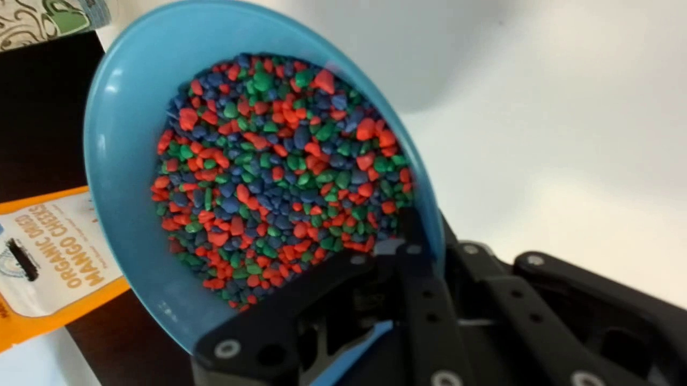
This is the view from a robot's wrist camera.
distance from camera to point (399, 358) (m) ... 0.084
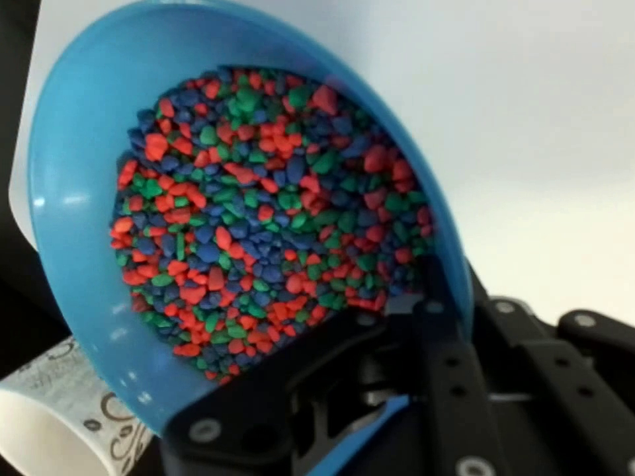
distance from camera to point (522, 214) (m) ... 0.203
